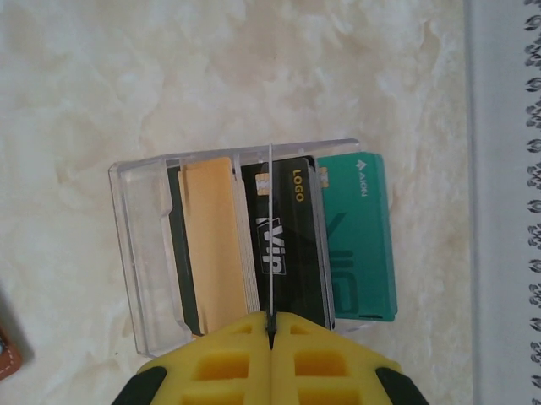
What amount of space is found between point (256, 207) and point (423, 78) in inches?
8.94

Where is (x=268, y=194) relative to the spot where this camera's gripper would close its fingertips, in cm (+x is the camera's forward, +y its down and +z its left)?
(7.7, -4.1, 0.2)

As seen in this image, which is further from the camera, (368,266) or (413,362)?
(413,362)

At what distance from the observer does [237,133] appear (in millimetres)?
210

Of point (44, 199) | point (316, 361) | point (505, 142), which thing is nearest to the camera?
point (316, 361)

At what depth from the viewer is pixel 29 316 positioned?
0.156 meters

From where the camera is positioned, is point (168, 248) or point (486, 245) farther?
point (486, 245)

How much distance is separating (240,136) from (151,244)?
0.279 ft

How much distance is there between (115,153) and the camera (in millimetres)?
175

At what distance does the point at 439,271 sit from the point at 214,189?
0.258m

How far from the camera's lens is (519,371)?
1.130ft

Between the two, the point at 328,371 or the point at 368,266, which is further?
the point at 368,266

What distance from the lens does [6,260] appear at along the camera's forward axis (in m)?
0.152

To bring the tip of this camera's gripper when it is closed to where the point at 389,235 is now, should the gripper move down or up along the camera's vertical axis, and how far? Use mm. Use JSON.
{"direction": "up", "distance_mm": 19}

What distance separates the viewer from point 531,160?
327 millimetres

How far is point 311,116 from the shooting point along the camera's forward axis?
0.784ft

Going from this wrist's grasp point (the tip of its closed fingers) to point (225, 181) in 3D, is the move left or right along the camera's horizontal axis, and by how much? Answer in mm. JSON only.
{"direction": "left", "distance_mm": 21}

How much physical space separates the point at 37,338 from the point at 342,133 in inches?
8.92

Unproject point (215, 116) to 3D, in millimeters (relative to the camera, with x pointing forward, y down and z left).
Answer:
(203, -55, 33)

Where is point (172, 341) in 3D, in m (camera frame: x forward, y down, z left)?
(0.190, 0.078, 0.056)

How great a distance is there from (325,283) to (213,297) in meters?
0.055

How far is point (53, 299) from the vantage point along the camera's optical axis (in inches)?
6.36

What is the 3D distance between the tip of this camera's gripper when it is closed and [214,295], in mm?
76

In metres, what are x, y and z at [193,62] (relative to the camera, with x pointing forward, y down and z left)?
(0.196, -0.085, 0.045)

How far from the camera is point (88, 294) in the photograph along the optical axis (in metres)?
0.169

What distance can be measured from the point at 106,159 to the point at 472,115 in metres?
0.350

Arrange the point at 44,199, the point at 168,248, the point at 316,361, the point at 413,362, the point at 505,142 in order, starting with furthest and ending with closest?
the point at 505,142 → the point at 413,362 → the point at 168,248 → the point at 44,199 → the point at 316,361
